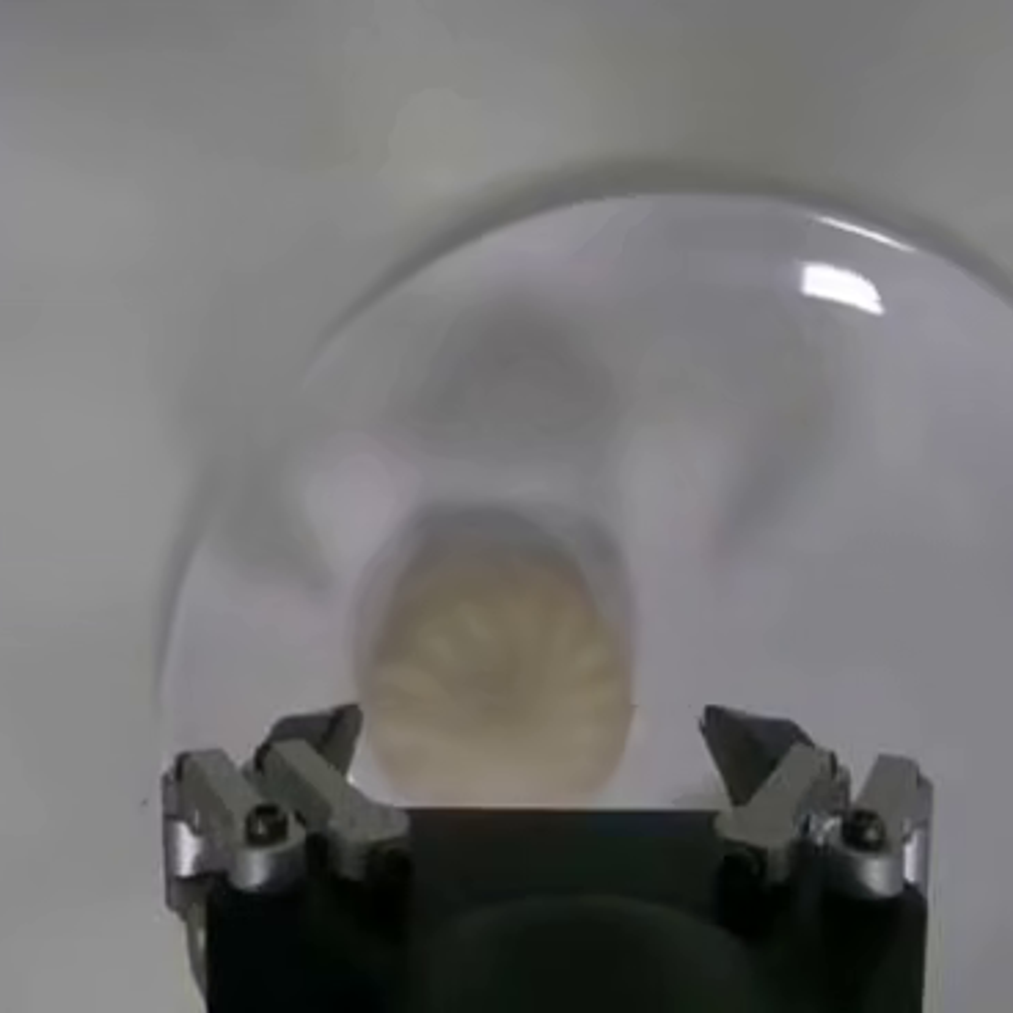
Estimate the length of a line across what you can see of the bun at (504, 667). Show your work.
True span: about 8.0 cm
Opposite edges: (359, 667), (628, 667)
Span in the image = 628 - 359 = 269 px
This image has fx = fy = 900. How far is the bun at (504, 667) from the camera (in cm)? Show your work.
Depth = focal length * true span / span in the image = 900 * 8.0 / 269 = 26.8 cm
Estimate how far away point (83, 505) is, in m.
0.266
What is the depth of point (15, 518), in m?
0.265
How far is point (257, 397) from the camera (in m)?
0.270
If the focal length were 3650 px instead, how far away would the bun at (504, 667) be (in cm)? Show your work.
Depth = focal length * true span / span in the image = 3650 * 8.0 / 269 = 108.6 cm
